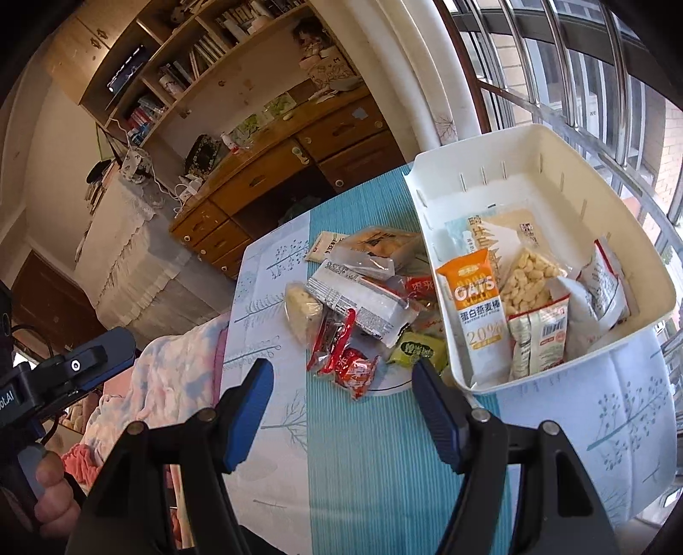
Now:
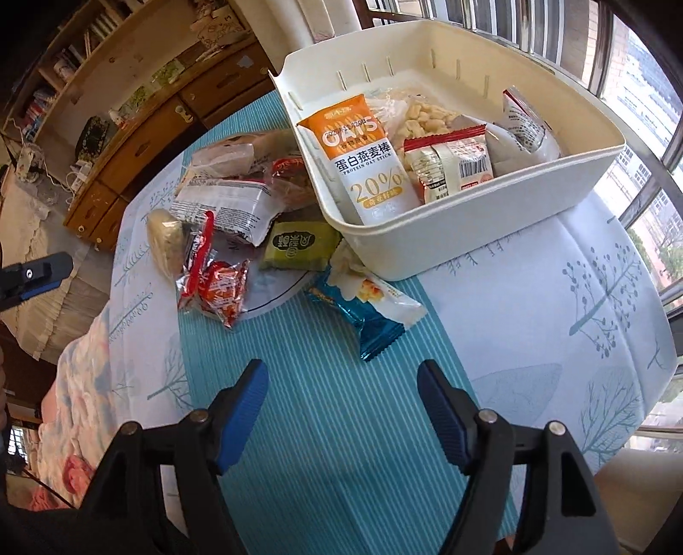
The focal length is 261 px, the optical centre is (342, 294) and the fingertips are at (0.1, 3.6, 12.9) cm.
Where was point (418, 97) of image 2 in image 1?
[527, 231]
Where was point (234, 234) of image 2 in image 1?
[372, 334]
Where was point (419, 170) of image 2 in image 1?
[515, 333]
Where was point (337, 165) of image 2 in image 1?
[461, 316]
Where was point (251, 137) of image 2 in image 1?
[388, 242]
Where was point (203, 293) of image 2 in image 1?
[341, 374]
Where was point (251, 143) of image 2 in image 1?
[391, 257]
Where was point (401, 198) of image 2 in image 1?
[499, 344]
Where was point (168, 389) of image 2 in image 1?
[286, 427]
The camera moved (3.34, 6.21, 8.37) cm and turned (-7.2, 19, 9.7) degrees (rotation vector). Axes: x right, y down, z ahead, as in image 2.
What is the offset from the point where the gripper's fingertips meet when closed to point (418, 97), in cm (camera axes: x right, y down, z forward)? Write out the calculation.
Match in image 1: (527, 231)
Lens distortion: too large to triangulate
Estimated depth ≈ 20.7 cm
Right of the camera ≈ 8.0 cm
Down from the camera ≈ -20.6 cm
Offset = (right, down, depth) - fingertips = (8.0, -20.6, 20.7) - (0.1, 3.6, 12.9) = (7.9, -24.2, 7.8) cm
Is that point where the fingertips would close? no
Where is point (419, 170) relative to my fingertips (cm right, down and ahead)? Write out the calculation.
Match in image 1: (515, 333)
Lens distortion: too large to triangulate
Estimated depth ≈ 14.0 cm
Right of the camera ≈ 4.7 cm
Down from the camera ≈ -7.4 cm
Offset = (right, down, depth) - fingertips = (4.7, -7.4, 14.0) - (0.1, 3.6, 12.9) = (4.6, -11.0, 1.1) cm
Is that point where the fingertips would close? no
